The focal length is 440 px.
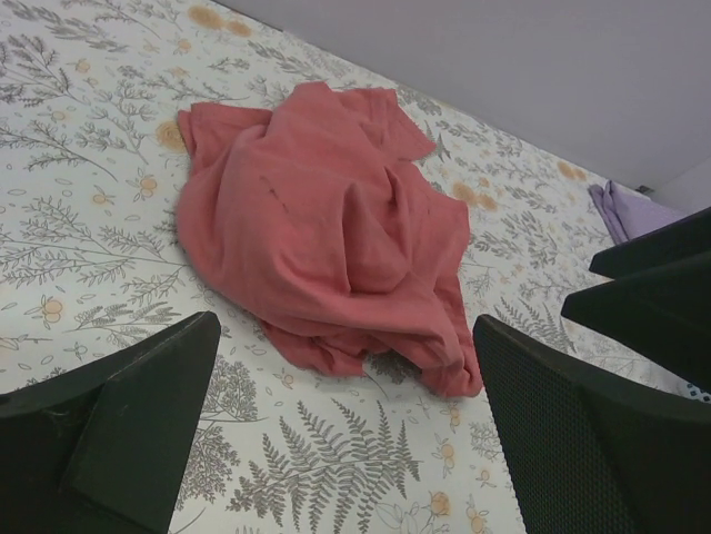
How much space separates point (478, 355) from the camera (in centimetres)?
14.5

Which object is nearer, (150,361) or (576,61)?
(150,361)

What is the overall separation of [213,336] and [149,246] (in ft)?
0.77

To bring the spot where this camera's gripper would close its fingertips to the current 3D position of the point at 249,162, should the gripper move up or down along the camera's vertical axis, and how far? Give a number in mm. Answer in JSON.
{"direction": "up", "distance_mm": 100}

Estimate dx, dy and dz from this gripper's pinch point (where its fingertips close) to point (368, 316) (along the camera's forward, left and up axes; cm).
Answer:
(18.6, -1.8, -1.7)

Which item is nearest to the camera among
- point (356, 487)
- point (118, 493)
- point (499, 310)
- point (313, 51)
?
point (118, 493)

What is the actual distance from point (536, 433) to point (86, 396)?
9.5 centimetres

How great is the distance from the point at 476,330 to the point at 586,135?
0.77 metres

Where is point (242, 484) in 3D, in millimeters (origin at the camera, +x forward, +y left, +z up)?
(296, 71, -146)

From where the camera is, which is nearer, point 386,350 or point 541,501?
point 541,501

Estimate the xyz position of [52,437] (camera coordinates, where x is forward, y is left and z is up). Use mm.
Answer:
(68, 46, -26)

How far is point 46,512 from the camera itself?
6.9cm

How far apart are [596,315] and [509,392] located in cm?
12.3

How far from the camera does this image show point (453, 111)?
67.2cm

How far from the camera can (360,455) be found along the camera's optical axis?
0.34m

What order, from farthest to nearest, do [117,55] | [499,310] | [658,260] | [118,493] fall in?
[499,310], [117,55], [658,260], [118,493]

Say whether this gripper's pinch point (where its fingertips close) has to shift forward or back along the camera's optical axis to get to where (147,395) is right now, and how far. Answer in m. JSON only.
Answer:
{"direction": "back", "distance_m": 0.050}

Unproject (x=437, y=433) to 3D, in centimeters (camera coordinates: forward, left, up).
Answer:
(38.4, -8.0, -14.3)

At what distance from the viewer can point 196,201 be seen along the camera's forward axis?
357 millimetres

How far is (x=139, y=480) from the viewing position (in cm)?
9.6

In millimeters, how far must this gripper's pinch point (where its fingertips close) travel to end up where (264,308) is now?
191

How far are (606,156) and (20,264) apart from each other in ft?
2.98

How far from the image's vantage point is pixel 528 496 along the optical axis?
10.5cm

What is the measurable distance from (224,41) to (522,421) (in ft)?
1.77

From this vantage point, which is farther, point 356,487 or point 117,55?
point 117,55

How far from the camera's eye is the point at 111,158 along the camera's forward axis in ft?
1.22

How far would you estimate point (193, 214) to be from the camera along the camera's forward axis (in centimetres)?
35.2
